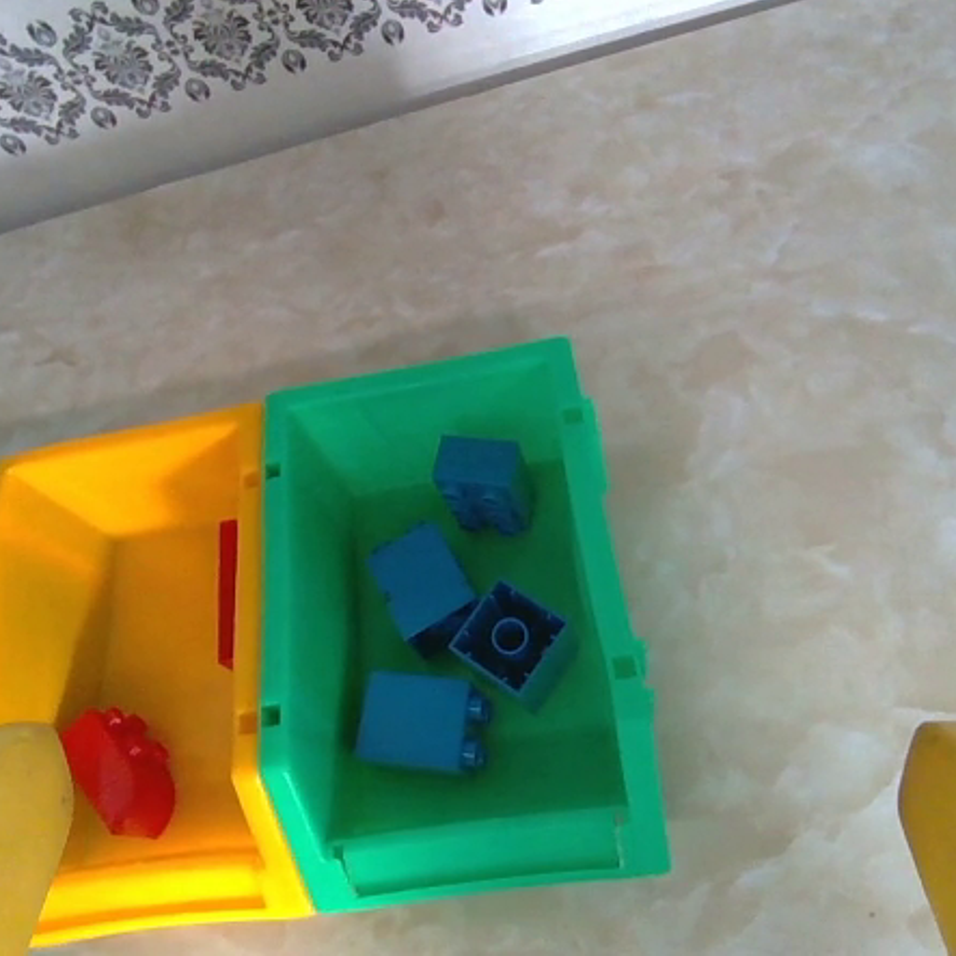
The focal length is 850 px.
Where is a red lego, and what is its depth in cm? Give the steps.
Position in the image: (119, 767)
Endpoints: (82, 716), (164, 827)
Size in the image = √((164 − 82)² + (827 − 716)²) = 138 px
True size ≈ 5.4 cm
Depth = focal length × true size ÷ size in the image = 850 × 5.4 ÷ 138 = 33.3 cm
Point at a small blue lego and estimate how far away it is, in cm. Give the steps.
Position in the image: (512, 637)
Endpoints: (473, 612), (559, 674)
Size in the image = √((559 − 473)² + (674 − 612)²) = 106 px
True size ≈ 3.9 cm
Depth = focal length × true size ÷ size in the image = 850 × 3.9 ÷ 106 = 31.3 cm
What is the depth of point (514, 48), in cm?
49.5
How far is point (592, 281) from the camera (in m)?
0.421
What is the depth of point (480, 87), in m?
0.510
